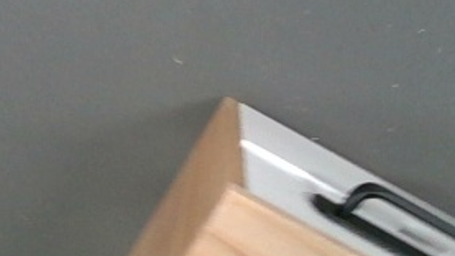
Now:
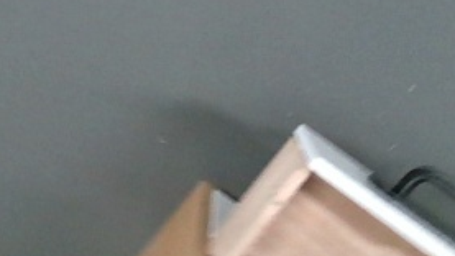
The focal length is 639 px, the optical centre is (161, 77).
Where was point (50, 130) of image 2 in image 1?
[58, 67]
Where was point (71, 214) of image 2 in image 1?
[93, 152]
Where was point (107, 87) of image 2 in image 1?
[111, 12]
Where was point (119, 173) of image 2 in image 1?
[136, 101]
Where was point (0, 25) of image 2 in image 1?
out of view
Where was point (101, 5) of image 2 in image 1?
out of view
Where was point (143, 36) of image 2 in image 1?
out of view
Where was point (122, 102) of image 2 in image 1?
[129, 25]
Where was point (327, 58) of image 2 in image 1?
out of view
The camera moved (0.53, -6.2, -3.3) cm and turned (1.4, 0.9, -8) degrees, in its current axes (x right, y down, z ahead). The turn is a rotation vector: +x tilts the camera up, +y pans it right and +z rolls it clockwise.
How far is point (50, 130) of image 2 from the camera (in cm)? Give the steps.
Match in image 1: (58, 67)
Lens distortion: small
Corrected for the turn = (58, 67) rotated by (-1.4, -0.9, 8) degrees = (49, 68)
Disparity in y = 68 - 130 = -62 px
Pixels from centre = 68 - 77 = -9 px
Depth = (focal length * move down - pixels from centre * move ahead) / disparity = (639 * (-6.2) - (-9) * (-3.3)) / (-62) = (-3961.8 - 29.7) / (-62) = -3991.5 / (-62) = 64.4 cm
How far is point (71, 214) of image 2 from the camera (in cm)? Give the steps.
Match in image 1: (93, 152)
Lens distortion: small
Corrected for the turn = (93, 152) rotated by (-1.4, -0.9, 8) degrees = (72, 157)
Disparity in y = 157 - 214 = -57 px
Pixels from centre = 157 - 77 = 80 px
Depth = (focal length * move down - pixels from centre * move ahead) / disparity = (639 * (-6.2) - 80 * (-3.3)) / (-57) = (-3961.8 - (-264)) / (-57) = -3697.8 / (-57) = 64.9 cm
